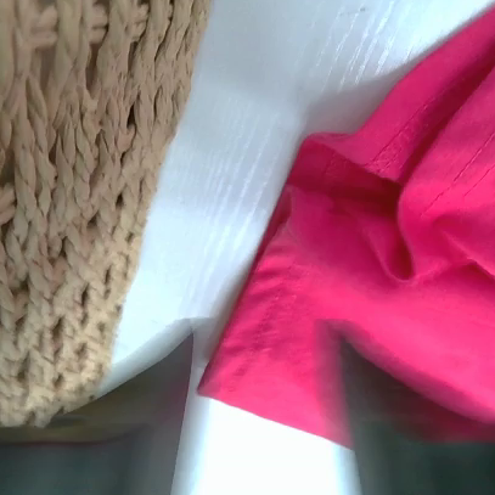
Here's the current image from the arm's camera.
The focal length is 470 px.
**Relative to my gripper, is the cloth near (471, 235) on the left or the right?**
right

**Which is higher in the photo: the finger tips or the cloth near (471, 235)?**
the cloth near (471, 235)

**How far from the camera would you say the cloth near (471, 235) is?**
16.7 centimetres

